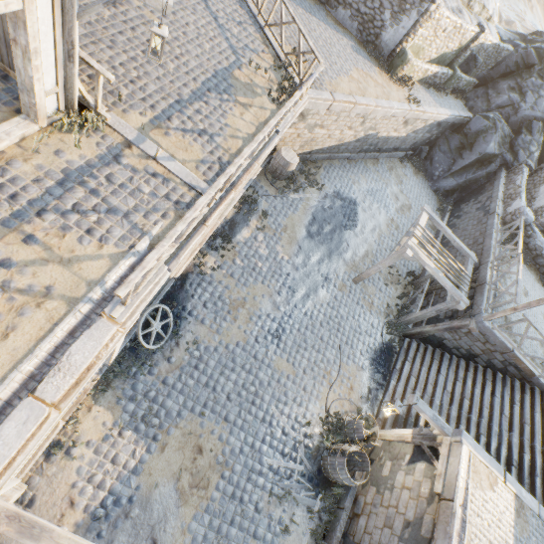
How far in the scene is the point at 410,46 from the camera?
17.1 metres

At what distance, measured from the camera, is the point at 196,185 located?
294 inches

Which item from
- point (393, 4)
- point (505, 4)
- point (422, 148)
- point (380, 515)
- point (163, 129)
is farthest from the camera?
point (505, 4)

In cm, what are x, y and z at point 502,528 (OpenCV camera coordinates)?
(559, 624, 762)

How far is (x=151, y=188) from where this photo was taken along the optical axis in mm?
6896

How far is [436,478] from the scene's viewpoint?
25.7ft

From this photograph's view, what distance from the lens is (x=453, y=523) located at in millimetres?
6895

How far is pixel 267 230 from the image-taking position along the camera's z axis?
1256cm

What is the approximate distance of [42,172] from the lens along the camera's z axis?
5.90 meters

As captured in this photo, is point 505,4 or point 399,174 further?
point 505,4

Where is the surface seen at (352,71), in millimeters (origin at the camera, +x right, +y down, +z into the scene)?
(3708, -9255, 14890)

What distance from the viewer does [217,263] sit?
1079 cm

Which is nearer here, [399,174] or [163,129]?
[163,129]

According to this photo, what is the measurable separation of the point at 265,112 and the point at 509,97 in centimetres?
1861

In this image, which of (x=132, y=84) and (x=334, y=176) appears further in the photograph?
(x=334, y=176)

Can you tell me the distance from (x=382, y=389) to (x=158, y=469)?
8177mm

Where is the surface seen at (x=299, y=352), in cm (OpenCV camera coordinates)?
(94, 278, 1086)

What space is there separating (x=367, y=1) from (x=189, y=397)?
1944cm

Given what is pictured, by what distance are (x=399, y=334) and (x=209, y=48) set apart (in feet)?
41.6

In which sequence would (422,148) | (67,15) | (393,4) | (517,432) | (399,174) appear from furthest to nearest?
1. (422,148)
2. (399,174)
3. (393,4)
4. (517,432)
5. (67,15)

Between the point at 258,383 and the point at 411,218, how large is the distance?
13.8m

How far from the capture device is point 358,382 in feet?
37.8

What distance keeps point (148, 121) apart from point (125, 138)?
2.89ft
